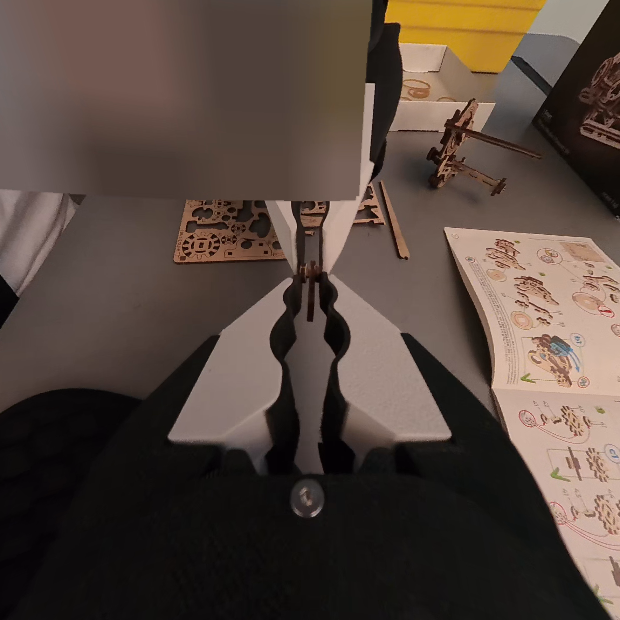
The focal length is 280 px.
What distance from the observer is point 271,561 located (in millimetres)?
44

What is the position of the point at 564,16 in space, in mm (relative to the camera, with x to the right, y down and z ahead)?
(1941, -2245, 2077)

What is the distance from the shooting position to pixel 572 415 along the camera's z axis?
179 mm

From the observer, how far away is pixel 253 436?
0.225ft

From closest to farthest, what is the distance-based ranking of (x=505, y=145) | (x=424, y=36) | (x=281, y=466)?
1. (x=281, y=466)
2. (x=505, y=145)
3. (x=424, y=36)

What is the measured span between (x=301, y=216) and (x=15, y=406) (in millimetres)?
228

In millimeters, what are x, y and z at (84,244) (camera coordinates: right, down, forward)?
(-187, -55, 233)

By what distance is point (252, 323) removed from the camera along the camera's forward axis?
99 millimetres

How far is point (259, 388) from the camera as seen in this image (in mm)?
76

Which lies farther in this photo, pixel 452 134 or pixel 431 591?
pixel 452 134

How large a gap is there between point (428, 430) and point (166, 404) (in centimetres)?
6.4

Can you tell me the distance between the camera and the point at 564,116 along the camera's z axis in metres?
0.327

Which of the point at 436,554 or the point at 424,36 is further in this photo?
the point at 424,36

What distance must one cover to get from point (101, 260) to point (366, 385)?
0.794 feet

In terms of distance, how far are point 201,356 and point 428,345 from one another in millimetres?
165

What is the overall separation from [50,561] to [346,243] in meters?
0.236

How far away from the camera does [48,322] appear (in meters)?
0.196

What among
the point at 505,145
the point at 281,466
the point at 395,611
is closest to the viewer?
the point at 395,611

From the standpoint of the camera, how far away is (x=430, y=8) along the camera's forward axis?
0.378 metres

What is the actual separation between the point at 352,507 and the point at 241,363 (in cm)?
4.7

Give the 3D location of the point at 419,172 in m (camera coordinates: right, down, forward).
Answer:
(0.120, -0.152, 0.306)

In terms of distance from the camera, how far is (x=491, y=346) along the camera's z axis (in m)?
0.190

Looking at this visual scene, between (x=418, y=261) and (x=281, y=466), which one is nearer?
(x=281, y=466)
